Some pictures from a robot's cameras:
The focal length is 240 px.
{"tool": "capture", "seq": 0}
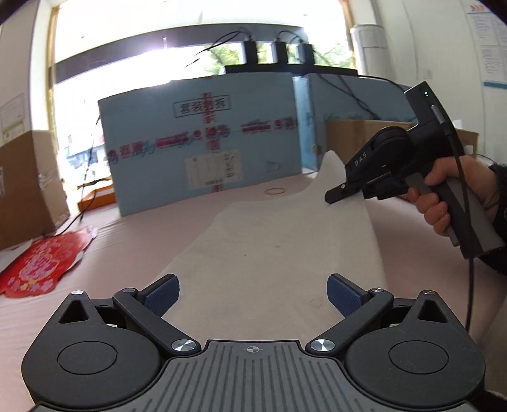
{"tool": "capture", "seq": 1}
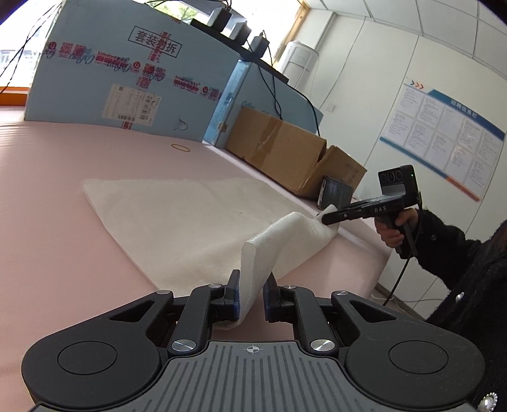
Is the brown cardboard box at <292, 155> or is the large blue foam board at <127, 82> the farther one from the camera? I think the brown cardboard box.
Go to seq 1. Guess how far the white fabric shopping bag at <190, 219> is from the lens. The depth is 9 in.
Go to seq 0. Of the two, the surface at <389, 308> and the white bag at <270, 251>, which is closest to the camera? That would be the surface at <389, 308>.
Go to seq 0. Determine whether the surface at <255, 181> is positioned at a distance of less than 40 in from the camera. yes
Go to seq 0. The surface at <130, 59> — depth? The camera is 91 in from the surface at <130, 59>.
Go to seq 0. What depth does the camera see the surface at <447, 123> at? Its depth is about 6 in.
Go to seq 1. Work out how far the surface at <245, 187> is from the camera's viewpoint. Estimated at 17 in.
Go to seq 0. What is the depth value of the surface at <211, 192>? Roughly 22 in from the viewpoint.
